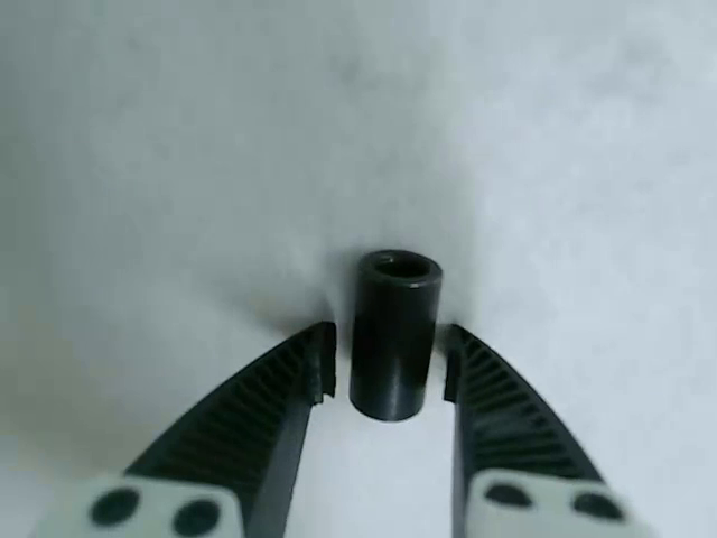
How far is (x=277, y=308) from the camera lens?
14.0 centimetres

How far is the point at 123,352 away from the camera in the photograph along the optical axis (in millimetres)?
148

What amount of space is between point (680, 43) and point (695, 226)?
0.146 feet

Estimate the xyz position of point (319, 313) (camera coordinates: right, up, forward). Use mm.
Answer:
(-14, -12, 141)

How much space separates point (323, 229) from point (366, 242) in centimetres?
1.2

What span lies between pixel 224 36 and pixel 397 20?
0.125ft

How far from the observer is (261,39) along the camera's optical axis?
0.367ft

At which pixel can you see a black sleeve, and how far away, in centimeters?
(396,336), 12.2 centimeters

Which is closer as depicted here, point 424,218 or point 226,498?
point 226,498

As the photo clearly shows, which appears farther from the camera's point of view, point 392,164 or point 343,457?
point 343,457

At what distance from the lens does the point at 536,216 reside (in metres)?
0.127

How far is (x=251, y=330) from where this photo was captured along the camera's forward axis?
0.143 m

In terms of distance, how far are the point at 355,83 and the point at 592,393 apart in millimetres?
110

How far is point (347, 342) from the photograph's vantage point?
0.145 metres

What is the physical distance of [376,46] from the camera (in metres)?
0.112

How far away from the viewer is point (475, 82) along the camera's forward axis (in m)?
0.114

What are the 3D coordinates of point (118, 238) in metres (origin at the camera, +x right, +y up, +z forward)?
(-0.066, 0.008, 0.133)
